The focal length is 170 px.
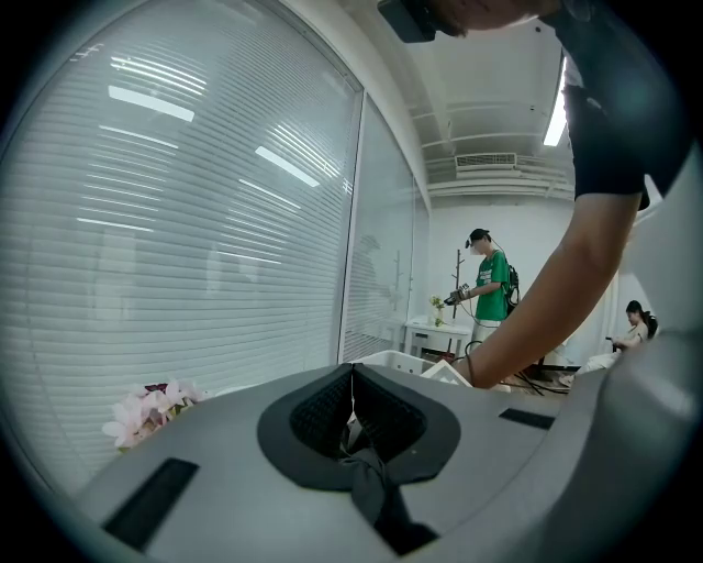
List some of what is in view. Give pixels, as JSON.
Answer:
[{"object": "green shirt", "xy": [490, 296]}]

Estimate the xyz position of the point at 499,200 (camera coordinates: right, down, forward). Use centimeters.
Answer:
(253.5, -141.2, 214.3)

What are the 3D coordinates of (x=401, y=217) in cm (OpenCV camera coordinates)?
(39.9, -53.2, 127.7)

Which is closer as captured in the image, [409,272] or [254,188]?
[254,188]

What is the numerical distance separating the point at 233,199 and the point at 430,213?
288.4cm

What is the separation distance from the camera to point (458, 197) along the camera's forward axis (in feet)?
8.141

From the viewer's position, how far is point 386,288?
3.516ft

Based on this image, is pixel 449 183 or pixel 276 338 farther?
pixel 449 183

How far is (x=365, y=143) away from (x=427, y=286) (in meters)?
2.257

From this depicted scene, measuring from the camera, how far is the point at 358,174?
70.9cm

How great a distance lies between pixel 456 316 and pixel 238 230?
2.908 metres

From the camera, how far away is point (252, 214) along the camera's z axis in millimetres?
376

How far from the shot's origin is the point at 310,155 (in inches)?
19.56

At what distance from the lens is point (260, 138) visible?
347 millimetres

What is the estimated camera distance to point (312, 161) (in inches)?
20.04

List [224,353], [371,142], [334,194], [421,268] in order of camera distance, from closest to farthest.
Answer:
[224,353] → [334,194] → [371,142] → [421,268]

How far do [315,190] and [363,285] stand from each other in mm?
476

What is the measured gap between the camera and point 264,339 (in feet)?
1.409
